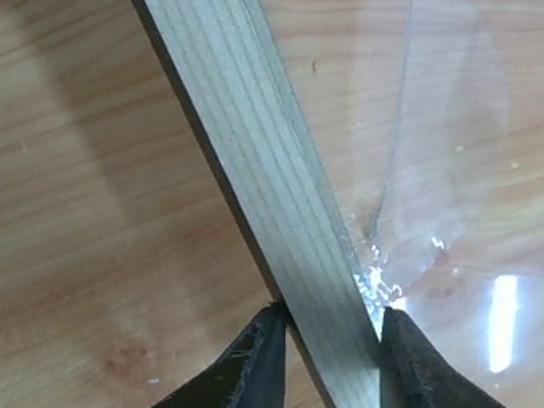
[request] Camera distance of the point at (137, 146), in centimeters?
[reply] 16.3
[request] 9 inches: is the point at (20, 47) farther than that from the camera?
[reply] No.
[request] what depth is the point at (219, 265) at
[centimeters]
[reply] 17.7
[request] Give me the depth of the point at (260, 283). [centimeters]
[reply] 18.2
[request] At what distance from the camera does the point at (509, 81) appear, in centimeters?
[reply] 19.6
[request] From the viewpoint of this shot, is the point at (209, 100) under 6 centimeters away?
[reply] No.
